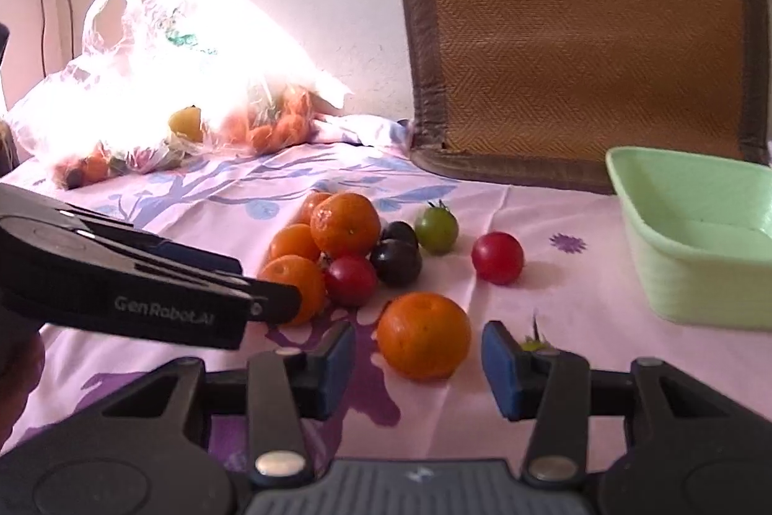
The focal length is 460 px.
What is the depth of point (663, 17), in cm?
37.2
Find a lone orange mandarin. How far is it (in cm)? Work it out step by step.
Pixel: (424, 335)
Edges: (377, 323), (469, 350)
Apparent size = √((469 - 377)² + (350 - 323)²) = 96 px
True size ≈ 4.2 cm
Distance = focal length · true size / apparent size = 460 · 4.2 / 96 = 20.1 cm
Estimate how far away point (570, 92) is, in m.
0.440
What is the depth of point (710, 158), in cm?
31.5
